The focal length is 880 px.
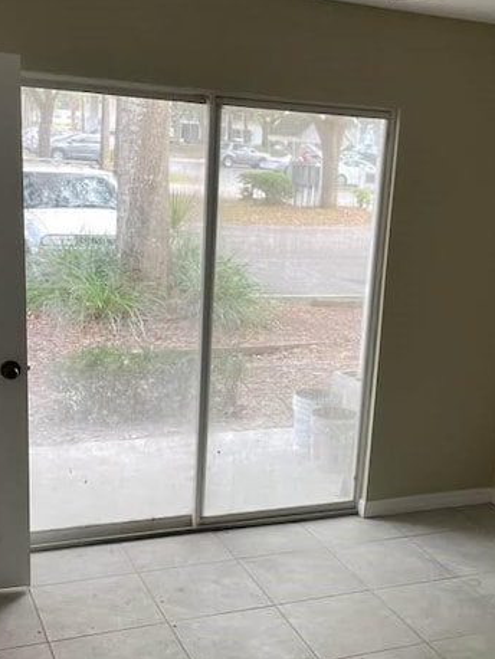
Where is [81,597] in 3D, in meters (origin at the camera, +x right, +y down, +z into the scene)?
(-0.65, 1.06, 3.41)

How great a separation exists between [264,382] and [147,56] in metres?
1.49

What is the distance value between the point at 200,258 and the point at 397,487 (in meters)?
1.57

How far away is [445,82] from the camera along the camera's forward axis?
4055 mm

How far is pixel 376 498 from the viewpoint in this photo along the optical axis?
436cm

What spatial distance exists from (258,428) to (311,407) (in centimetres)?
29

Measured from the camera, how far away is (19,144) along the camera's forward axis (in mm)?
3178

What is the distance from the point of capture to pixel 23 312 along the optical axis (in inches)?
129

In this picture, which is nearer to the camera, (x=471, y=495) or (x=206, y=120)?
(x=206, y=120)

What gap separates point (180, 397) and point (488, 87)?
2032 millimetres

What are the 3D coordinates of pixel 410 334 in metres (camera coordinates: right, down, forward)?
(0.79, 0.03, 4.24)

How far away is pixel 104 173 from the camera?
3.66 metres

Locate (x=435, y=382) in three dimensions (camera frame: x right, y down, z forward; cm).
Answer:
(94, 26, 435)

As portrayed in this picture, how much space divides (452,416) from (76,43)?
2.48 metres

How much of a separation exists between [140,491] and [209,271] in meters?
1.06

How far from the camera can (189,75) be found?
365 centimetres

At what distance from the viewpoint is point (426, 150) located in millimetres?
4077

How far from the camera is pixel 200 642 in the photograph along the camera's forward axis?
3122 millimetres

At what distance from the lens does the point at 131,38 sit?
3.53 metres

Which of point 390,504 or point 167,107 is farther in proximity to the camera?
point 390,504

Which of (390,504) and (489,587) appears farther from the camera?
(390,504)
